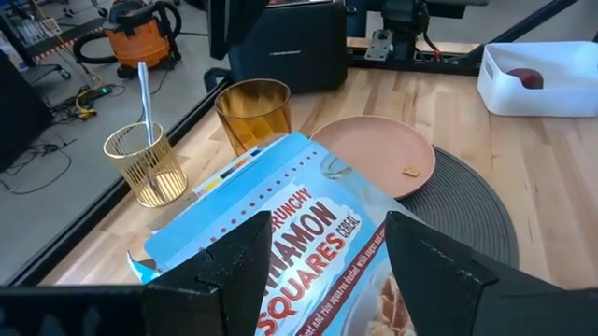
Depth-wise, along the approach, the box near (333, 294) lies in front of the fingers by 83 mm.
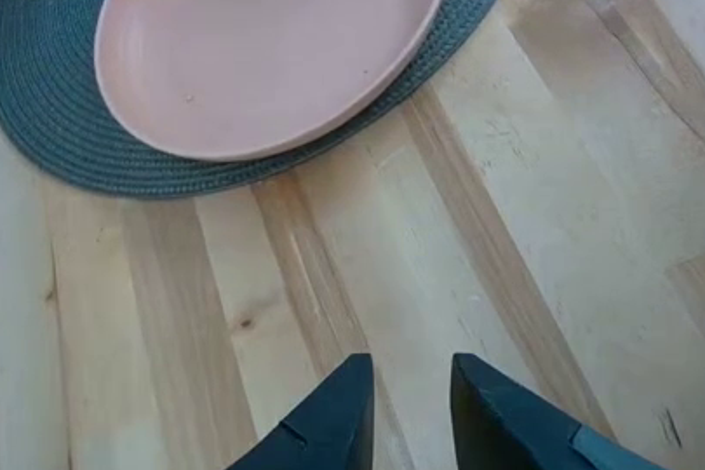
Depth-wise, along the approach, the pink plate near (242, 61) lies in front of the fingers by 218 mm.
